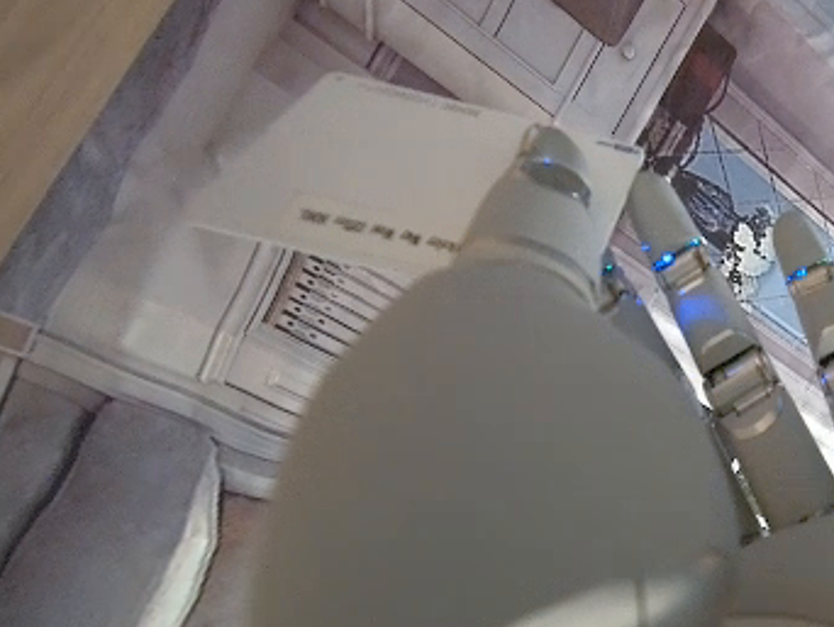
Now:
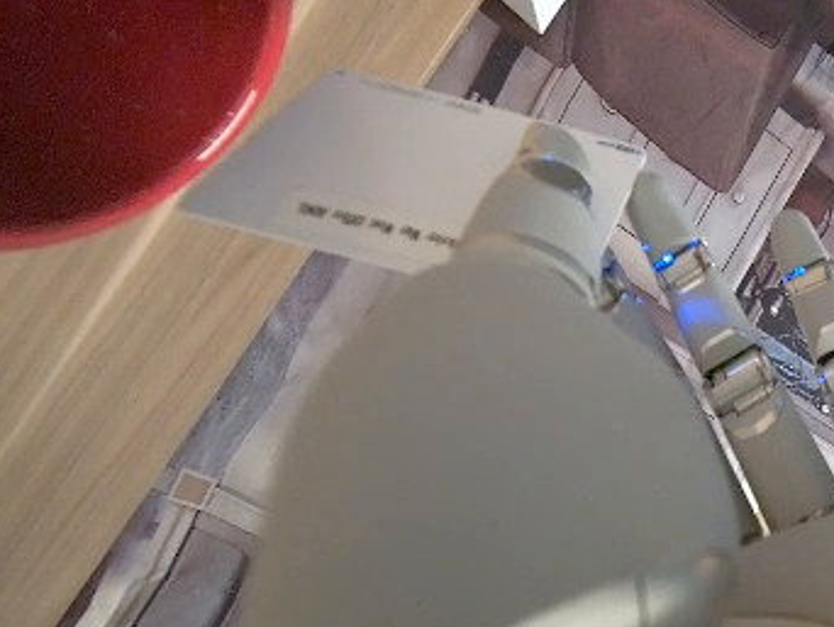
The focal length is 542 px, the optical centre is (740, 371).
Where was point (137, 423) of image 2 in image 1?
out of view
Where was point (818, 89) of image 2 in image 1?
out of view
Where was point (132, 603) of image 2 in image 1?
out of view
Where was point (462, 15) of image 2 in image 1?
out of view
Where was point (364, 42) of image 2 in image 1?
out of view
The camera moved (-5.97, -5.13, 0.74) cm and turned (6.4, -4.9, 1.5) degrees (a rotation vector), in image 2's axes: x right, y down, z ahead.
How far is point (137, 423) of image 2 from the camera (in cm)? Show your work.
Match in image 1: out of view, so can't triangulate
Depth by eye ≈ 34.9 cm
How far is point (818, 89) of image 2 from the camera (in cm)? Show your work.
Match in image 1: out of view, so can't triangulate
Depth by eye ≈ 49.1 cm
